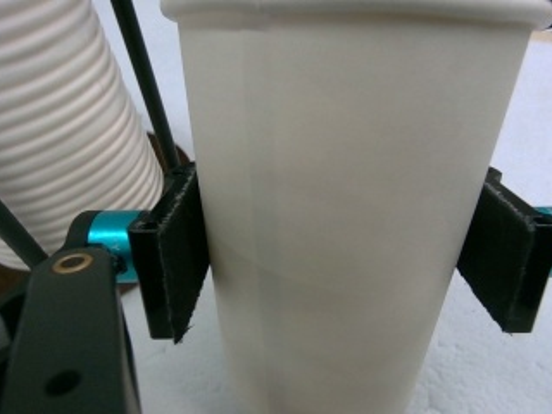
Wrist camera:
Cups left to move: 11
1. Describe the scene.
A gripper with black pads holds a plain white paper cup upright in the middle of the view. Behind it on the left is a white object with ridged sides, like a stack of cups, next to thin dark rods. The surface underneath is whitish.
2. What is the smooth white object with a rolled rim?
It looks like a paper cup.
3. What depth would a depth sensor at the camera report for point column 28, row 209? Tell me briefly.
That's 125 mm.
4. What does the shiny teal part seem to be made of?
It seems to be made of coloured metal, probably anodised aluminium.
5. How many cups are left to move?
There are 11 cups left to move.
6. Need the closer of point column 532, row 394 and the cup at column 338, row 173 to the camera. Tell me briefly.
The cup at column 338, row 173 is in front.
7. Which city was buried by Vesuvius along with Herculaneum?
Pompeii
